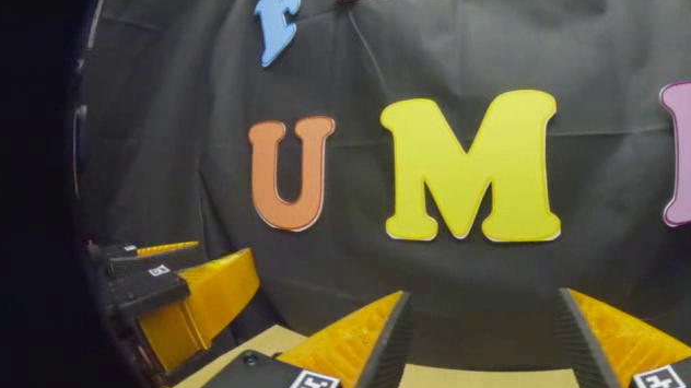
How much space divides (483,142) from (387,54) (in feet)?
1.145

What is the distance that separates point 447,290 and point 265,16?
3.633ft

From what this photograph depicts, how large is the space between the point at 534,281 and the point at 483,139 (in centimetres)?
36.1

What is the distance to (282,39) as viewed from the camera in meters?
1.034

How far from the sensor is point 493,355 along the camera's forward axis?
71.9 cm

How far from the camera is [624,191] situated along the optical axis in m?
0.540

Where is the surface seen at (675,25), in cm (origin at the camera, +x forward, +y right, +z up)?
(45.5, 68.0, 43.9)

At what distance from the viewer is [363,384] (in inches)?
3.54

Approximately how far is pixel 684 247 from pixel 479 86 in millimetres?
604

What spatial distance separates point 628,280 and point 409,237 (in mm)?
492

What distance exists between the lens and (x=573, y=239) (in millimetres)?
606

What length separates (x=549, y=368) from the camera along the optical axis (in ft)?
2.132

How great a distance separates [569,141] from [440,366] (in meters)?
0.679

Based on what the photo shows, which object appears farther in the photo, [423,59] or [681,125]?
[423,59]

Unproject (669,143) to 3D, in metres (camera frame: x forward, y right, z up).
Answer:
(0.485, 0.622, 0.113)

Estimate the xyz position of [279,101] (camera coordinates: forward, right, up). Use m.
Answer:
(1.016, -0.208, 0.297)

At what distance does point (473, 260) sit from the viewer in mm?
719

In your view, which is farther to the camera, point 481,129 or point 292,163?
point 292,163

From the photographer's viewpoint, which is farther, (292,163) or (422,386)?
(292,163)

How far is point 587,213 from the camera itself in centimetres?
58.7

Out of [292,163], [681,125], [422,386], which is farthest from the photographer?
[292,163]

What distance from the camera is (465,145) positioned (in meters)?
0.724

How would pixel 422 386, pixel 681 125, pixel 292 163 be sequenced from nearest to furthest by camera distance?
pixel 681 125, pixel 422 386, pixel 292 163
